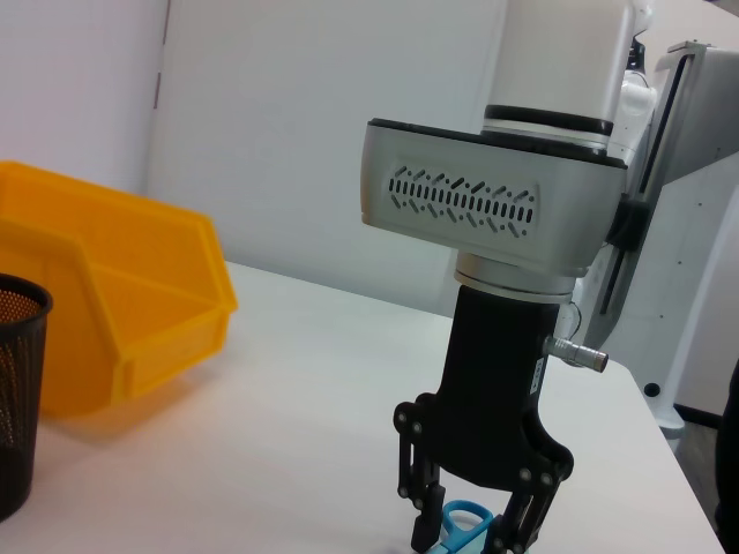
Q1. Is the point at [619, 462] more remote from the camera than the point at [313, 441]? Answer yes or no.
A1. yes

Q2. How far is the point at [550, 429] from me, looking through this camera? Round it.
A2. Roughly 0.59 m from the viewpoint.

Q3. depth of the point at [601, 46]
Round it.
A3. It's roughly 0.27 m from the lens.

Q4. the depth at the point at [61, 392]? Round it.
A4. 0.42 m, roughly.

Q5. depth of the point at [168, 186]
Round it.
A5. Depth: 0.90 m.

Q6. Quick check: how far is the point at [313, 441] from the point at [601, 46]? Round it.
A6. roughly 0.32 m

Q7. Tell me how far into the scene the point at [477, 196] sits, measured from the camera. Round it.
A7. Roughly 0.27 m from the viewpoint.

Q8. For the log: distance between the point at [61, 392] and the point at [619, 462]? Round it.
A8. Approximately 0.41 m.

